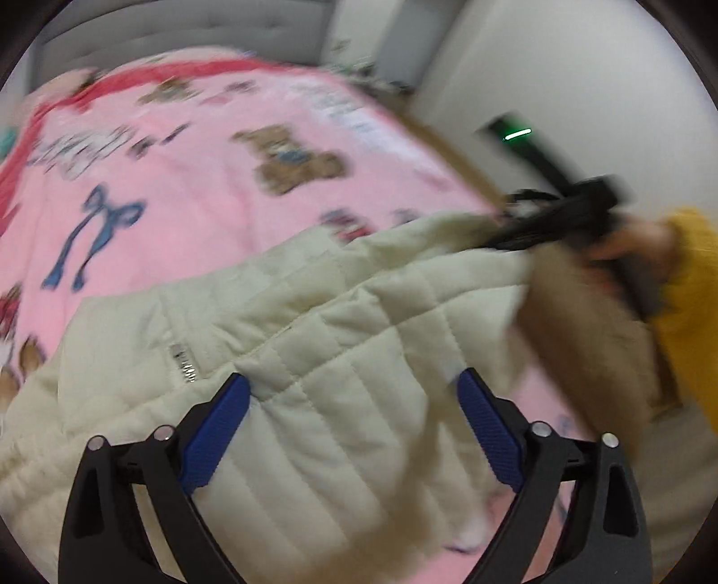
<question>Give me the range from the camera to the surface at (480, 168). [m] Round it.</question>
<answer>2.03 m</answer>
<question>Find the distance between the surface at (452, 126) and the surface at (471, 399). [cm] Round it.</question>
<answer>272 cm</answer>
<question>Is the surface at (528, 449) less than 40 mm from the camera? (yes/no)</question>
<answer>no</answer>
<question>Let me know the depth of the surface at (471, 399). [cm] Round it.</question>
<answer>10 cm</answer>
